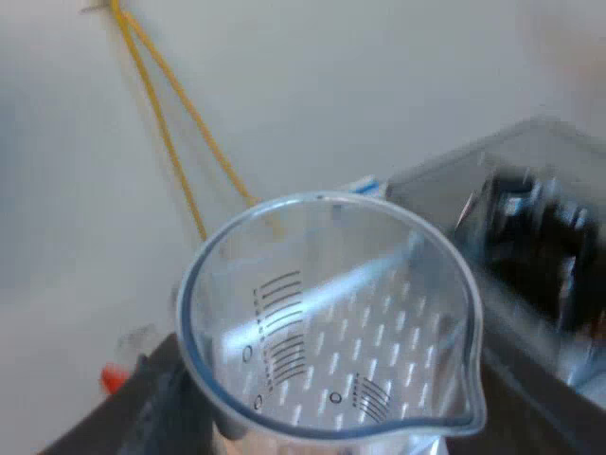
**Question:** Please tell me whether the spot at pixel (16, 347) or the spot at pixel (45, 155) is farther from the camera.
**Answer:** The spot at pixel (16, 347) is further away.

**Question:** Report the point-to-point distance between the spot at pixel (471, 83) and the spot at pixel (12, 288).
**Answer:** Roughly 101.7 cm in a straight line.

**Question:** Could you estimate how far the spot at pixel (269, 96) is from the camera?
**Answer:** That's 109.7 cm.

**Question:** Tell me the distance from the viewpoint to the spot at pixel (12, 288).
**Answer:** Close to 107.3 cm.

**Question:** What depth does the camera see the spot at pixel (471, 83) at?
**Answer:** Approximately 126.1 cm.

